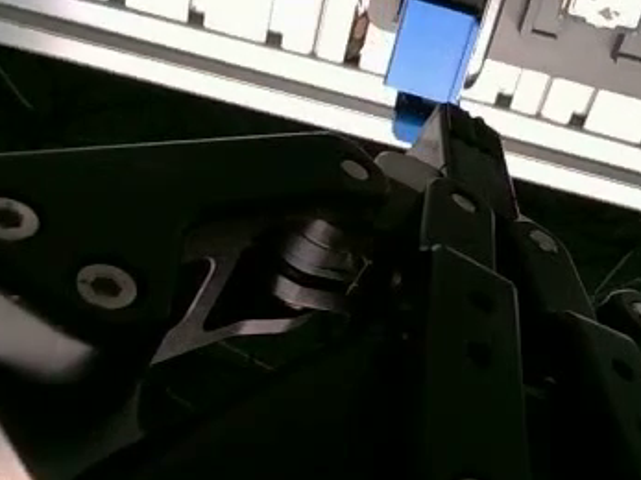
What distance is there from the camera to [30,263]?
0.07 m

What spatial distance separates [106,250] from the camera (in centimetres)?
8.0

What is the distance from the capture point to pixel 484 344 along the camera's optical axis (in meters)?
0.09

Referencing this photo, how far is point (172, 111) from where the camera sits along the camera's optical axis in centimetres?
132.5

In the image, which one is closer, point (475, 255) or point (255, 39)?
point (475, 255)

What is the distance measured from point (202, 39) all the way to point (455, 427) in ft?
1.08

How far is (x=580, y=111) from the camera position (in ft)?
1.19

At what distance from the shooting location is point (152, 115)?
133.4 centimetres

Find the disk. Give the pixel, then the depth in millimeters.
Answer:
[431,48], 194 millimeters

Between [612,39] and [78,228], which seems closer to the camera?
[78,228]

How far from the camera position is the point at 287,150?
4.39 inches

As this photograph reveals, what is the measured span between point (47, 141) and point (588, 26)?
1242 millimetres

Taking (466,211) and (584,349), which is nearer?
(584,349)

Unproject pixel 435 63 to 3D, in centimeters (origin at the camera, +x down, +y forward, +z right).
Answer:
(-4.8, 19.6, 3.1)

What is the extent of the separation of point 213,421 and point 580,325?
0.05 meters

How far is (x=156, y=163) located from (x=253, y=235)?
0.02 m

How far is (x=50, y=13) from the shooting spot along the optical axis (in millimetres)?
379

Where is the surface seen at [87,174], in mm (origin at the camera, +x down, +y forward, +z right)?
(-8, 89, -27)
